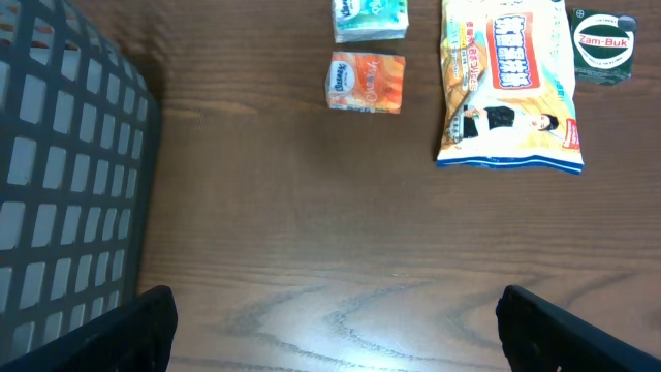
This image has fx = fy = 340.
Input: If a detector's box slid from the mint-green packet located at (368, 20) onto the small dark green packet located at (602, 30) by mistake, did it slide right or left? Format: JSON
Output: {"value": "right"}
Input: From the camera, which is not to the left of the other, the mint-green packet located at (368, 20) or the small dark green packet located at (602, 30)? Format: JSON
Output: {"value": "the small dark green packet"}
